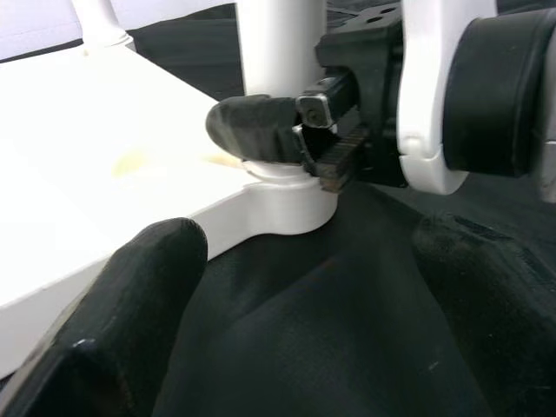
(1) what is distance of the spot at pixel column 385, row 41 to the camera
Solution: 108mm
(2) Estimate the camera's range to the spot at pixel column 372, row 160.
Solution: 129mm
(3) What depth does the camera see the spot at pixel column 155, row 261 at?
Solution: 72mm
